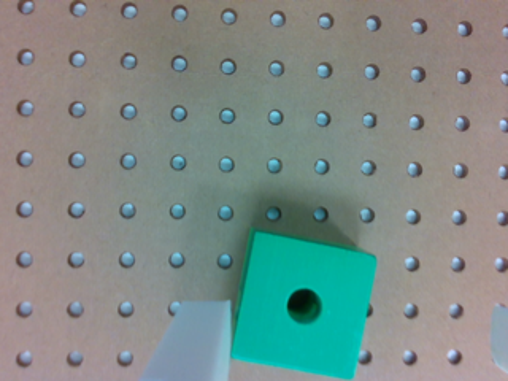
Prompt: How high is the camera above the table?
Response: Approx. 254 millimetres

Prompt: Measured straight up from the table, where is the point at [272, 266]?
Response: Approx. 32 millimetres

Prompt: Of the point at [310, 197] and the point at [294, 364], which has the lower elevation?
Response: The point at [310, 197]

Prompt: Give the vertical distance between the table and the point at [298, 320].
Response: Approx. 28 millimetres

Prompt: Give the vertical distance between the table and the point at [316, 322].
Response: Approx. 32 millimetres

